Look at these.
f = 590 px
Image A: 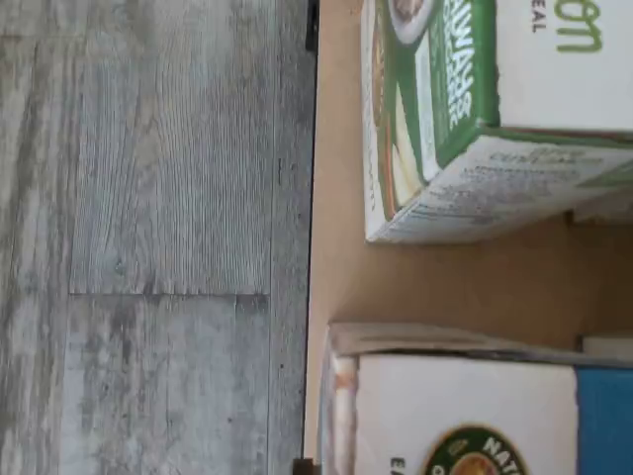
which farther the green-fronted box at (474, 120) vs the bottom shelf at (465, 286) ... the bottom shelf
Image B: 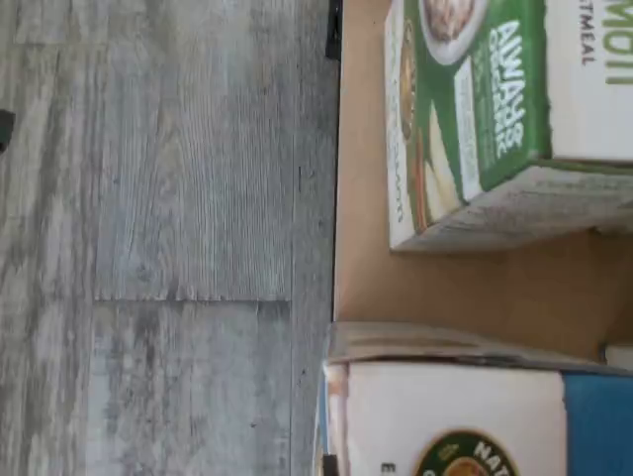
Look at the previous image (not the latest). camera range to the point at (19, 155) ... 16.0 inches
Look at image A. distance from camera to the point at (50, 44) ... 16.4 inches
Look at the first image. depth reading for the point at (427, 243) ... 12.6 inches
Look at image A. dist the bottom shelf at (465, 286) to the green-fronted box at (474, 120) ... 8.1 inches
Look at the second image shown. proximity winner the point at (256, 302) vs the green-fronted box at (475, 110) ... the green-fronted box at (475, 110)
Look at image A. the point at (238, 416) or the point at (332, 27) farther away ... the point at (238, 416)
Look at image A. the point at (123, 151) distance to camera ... 16.0 inches
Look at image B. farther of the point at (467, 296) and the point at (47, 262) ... the point at (47, 262)
